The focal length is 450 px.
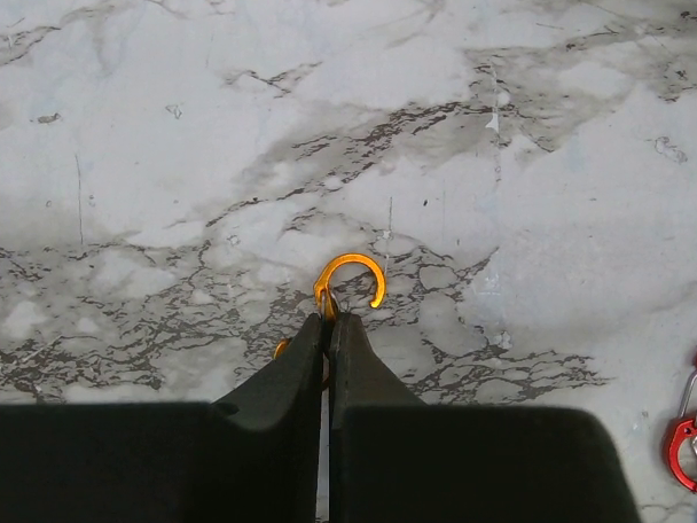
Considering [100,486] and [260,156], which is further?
[260,156]

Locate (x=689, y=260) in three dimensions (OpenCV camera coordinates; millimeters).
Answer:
(117, 0, 151)

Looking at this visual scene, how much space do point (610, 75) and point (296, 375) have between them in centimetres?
15.0

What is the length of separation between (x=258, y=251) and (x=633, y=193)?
5.17 inches

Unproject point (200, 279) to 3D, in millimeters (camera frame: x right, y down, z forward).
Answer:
(-52, 6, 157)

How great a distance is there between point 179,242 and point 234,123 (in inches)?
1.82

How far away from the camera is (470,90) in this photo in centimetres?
15.8

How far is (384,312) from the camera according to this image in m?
0.154

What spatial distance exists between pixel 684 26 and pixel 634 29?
0.017 metres

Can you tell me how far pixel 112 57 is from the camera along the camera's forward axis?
0.163 m

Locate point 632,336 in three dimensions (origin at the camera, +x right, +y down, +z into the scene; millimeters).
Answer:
(97, 26, 150)

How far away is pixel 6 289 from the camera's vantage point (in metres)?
0.159

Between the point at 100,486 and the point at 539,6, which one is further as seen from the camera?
the point at 539,6

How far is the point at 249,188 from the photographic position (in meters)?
0.158

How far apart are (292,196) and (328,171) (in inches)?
0.60

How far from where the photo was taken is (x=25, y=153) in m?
0.162

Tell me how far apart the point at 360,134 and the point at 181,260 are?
7.6 cm

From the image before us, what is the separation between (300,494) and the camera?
65 mm

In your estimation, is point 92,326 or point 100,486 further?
point 92,326

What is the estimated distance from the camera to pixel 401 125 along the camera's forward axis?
0.158 meters

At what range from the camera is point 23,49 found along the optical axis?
0.164m
